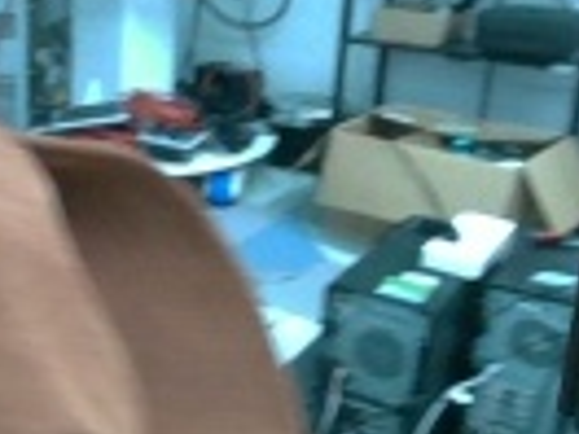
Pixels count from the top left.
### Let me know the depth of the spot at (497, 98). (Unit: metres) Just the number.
3.23

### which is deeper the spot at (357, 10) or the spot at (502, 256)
spot at (357, 10)

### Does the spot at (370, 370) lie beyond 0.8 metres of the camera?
yes

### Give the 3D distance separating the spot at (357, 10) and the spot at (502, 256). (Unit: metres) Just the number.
1.75

